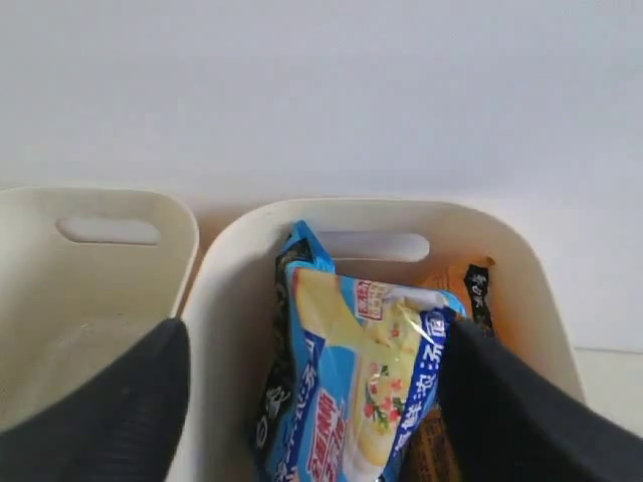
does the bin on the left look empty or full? the visible part looks empty
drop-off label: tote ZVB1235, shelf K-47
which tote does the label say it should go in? tote ZVB1235
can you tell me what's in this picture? two off-white bins sit side by side against a pale background, with colorful crinkly packages in the right one and blurry dark gripper fingers in front.
Find the depth of the spot at (371,182). Answer in centimetres. A rough figure will do. It's 28cm away.
Could you estimate how far the spot at (558,416) is from the camera, in centimetres? A rough figure will do. That's 8cm.
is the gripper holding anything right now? it doesn't look like it's holding anything, the dark fingers are spread apart.
Which of the spot at (89,303) or the orange bag at (442,273) is the shorter distance from the camera? Going with the orange bag at (442,273).
What is the depth value of the blue bag at (352,382), in centimetres? A rough figure will do. That's 21cm.
